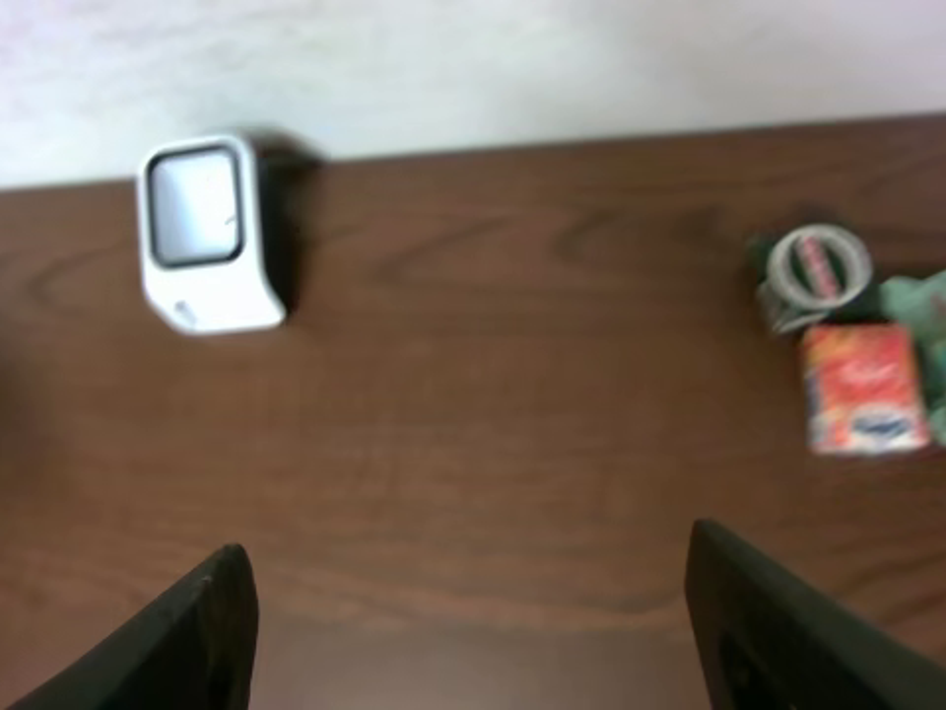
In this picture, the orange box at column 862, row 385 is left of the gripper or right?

Right.

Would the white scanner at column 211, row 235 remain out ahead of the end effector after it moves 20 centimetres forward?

Yes.

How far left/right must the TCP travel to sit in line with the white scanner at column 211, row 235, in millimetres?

Left by 167 millimetres.

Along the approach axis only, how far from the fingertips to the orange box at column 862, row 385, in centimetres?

About 25.9 centimetres.

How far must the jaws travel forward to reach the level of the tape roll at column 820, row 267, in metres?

About 0.316 metres.

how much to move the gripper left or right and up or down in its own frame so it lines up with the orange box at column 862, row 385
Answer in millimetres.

Right by 238 millimetres / down by 100 millimetres.

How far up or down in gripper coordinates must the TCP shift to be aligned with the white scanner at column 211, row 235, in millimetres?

Down by 38 millimetres.

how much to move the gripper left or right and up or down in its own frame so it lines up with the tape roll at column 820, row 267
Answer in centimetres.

Right by 23.0 centimetres / down by 4.6 centimetres.

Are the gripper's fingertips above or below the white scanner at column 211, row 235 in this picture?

Below.

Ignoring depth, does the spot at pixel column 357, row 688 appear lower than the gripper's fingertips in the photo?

Yes.

